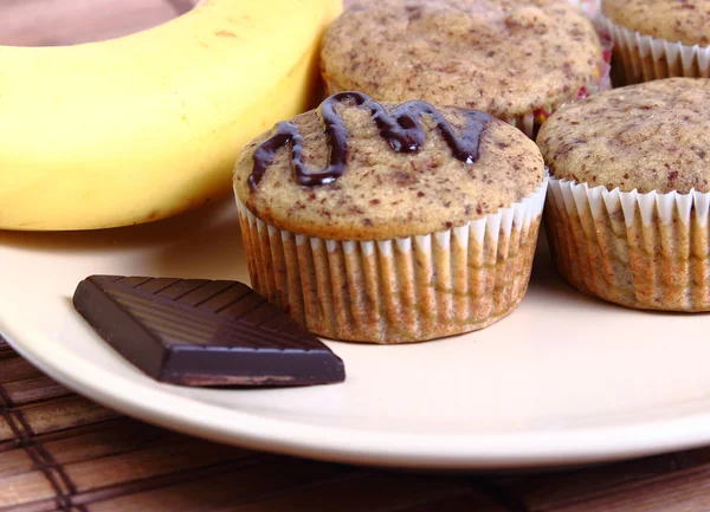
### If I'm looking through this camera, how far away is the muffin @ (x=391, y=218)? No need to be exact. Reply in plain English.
The camera is 0.30 meters from the muffin @ (x=391, y=218).

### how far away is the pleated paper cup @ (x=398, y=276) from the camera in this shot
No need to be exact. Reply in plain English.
Depth: 0.31 meters.

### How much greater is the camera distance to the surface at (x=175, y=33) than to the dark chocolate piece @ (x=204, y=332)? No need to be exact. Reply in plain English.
Close to 0.06 meters.

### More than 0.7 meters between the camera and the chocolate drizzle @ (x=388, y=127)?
no

